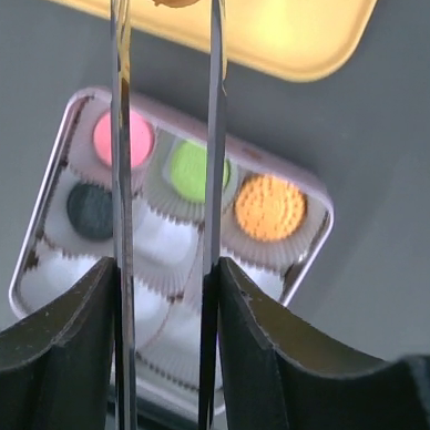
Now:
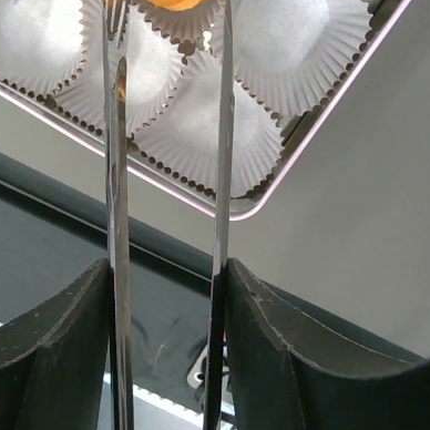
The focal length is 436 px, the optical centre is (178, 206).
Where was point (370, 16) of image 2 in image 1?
[282, 281]
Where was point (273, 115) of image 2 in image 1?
hidden
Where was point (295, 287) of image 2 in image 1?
out of view
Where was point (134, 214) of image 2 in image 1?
[144, 392]
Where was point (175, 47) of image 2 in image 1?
[162, 296]
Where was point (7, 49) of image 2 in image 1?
[51, 291]
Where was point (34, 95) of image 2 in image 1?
hidden
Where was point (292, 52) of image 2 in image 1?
hidden
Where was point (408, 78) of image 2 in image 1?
[324, 300]
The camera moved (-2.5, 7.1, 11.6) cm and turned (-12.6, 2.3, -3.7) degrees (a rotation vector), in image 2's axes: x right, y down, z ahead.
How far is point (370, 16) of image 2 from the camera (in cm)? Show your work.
Same point in image 1: (282, 281)
Lens distortion: small
Corrected for the turn = (282, 281) rotated by (12.6, -2.3, 3.7) degrees = (260, 190)
Disparity in y = 190 - 16 = 174 px
Pixels from centre = 190 - 206 = -16 px
Depth = (focal length × move down - pixels from centre × move ahead) / disparity = (436 × 7.1 - (-16) × 11.6) / 174 = (3095.6 - (-185.6)) / 174 = 3281.2 / 174 = 18.9 cm
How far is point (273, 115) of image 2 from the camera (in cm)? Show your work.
Same point in image 1: hidden, so can't triangulate
Depth by eye ≈ 21.3 cm
